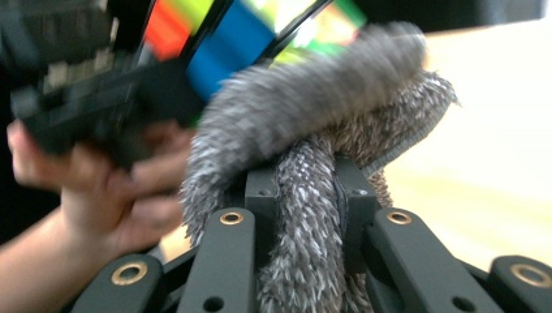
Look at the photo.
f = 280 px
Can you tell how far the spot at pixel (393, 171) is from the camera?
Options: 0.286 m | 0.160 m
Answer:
0.286 m
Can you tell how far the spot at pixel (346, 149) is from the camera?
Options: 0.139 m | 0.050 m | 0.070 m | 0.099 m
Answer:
0.099 m
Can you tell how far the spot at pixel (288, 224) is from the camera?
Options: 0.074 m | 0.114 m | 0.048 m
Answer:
0.074 m
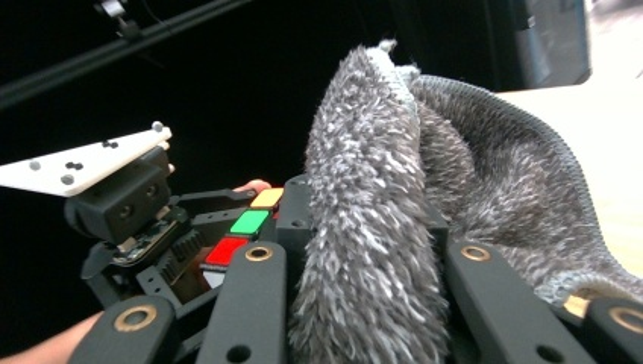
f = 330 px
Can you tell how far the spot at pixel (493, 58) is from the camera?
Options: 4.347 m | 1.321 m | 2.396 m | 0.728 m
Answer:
1.321 m
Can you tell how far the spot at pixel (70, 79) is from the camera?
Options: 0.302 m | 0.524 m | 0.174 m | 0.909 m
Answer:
0.909 m
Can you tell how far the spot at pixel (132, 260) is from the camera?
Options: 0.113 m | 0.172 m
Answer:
0.172 m
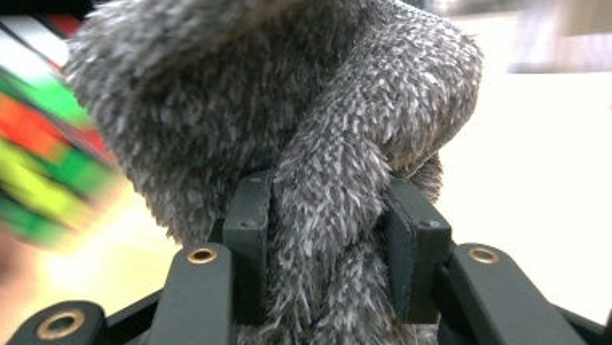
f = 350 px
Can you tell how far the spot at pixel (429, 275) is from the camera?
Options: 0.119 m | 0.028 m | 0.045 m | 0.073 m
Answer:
0.073 m
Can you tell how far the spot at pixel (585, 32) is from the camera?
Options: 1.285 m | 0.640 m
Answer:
1.285 m
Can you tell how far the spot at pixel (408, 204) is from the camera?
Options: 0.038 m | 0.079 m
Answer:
0.079 m
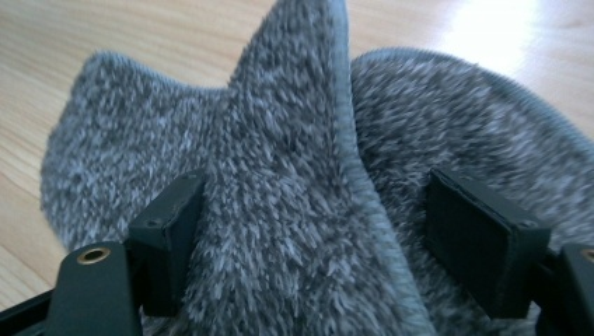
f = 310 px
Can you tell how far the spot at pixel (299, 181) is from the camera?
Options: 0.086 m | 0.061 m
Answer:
0.086 m
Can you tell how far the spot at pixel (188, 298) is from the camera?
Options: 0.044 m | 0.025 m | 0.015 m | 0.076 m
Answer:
0.076 m
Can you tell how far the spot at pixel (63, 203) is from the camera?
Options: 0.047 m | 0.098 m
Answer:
0.098 m
